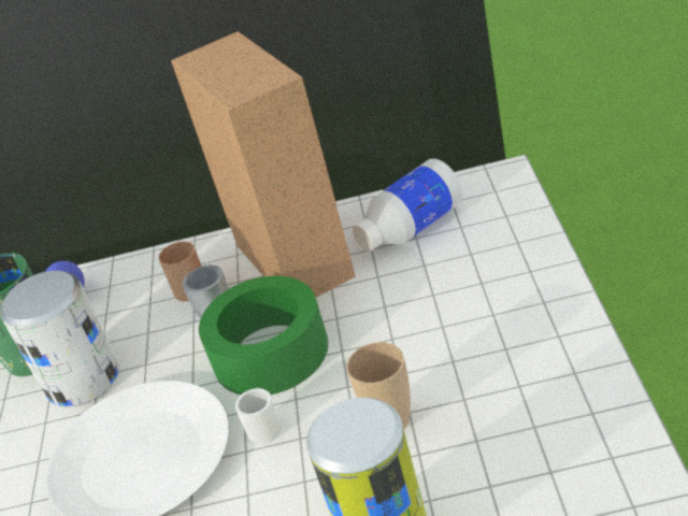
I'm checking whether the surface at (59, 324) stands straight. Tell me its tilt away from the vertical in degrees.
About 0°.

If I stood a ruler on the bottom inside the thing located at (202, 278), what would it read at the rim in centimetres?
About 3.4 cm.

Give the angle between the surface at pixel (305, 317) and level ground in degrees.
About 1°.

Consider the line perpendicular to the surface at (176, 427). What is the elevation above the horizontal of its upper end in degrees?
About 90°.

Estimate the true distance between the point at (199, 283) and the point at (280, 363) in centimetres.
About 17.5 cm.

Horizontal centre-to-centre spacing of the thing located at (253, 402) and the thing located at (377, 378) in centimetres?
About 11.0 cm.

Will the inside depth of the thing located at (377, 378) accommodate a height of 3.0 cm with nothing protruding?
Yes.

